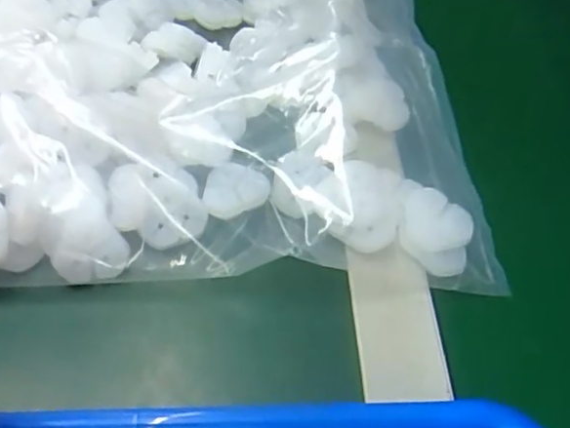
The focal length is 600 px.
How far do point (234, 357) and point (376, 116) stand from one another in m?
0.171

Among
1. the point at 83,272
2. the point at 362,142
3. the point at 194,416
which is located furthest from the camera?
the point at 362,142

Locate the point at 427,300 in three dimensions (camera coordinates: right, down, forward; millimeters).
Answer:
(71, 44, 316)

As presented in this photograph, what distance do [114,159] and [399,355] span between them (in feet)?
0.608

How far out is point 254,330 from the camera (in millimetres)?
310

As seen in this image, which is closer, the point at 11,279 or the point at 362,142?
the point at 11,279

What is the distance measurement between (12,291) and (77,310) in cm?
3.4

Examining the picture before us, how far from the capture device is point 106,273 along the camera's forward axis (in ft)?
0.963

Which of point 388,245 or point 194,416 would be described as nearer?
point 194,416

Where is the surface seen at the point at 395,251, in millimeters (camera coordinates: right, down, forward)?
(56, 19, 321)

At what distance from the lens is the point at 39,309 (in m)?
0.295

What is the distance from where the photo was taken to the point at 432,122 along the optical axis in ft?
1.228

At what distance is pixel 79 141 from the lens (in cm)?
31.3

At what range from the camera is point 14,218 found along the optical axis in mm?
289

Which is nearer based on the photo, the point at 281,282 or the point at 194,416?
the point at 194,416

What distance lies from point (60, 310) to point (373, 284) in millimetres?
160

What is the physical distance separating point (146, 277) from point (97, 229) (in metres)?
0.034

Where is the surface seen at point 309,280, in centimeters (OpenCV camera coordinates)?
(1.2, 3.3, 30.2)

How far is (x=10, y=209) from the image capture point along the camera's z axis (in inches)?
11.31

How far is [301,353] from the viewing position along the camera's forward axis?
312mm

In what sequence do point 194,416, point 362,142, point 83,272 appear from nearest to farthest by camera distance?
1. point 194,416
2. point 83,272
3. point 362,142

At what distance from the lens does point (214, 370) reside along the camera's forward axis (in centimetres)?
31.2
